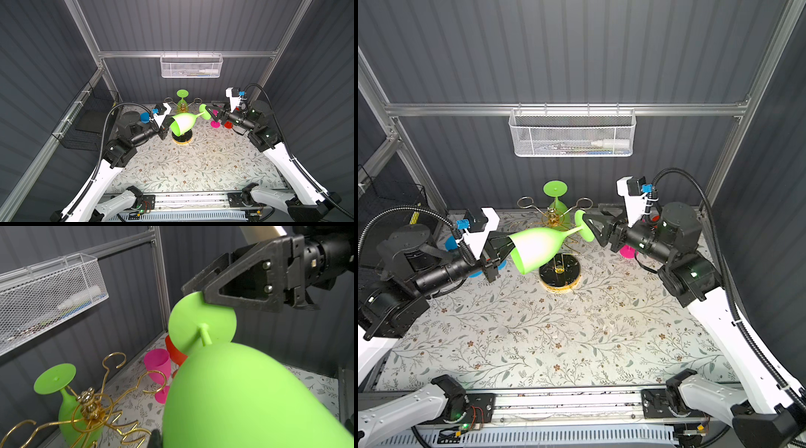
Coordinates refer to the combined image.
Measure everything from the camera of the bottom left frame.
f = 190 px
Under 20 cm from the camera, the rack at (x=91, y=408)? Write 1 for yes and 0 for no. 0
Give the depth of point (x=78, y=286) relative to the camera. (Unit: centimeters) Somewhere near 47.1 cm.
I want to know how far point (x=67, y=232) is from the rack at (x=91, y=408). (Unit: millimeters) Roughly 491 mm in a straight line.
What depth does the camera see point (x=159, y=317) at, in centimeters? 100.9 cm from the camera.
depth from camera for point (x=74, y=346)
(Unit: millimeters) Maybe 621 mm.
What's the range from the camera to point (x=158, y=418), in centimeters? It's roughly 61.0 cm from the lens.
